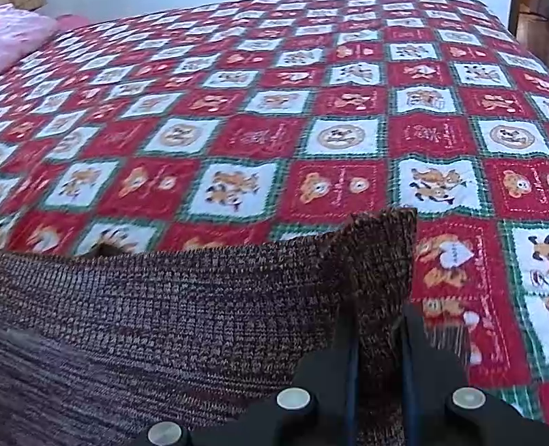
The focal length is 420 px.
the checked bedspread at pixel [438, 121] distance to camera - 435 mm
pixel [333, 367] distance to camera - 84 mm
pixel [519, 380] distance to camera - 199 mm
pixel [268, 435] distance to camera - 67 mm
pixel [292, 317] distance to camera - 145 mm
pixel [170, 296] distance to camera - 168 mm
